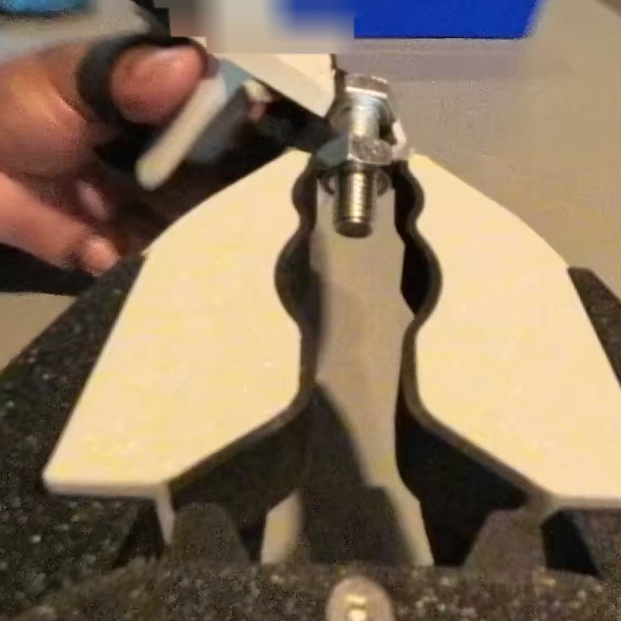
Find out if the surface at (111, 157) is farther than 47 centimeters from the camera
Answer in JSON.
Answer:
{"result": false}
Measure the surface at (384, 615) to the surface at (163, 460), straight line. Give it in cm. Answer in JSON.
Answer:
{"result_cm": 2.8}
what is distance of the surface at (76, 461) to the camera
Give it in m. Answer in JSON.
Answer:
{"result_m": 0.070}
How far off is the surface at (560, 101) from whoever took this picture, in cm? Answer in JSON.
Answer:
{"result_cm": 41.0}
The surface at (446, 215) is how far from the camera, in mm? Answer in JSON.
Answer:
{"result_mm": 99}
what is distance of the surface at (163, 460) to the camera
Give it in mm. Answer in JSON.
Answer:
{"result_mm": 70}
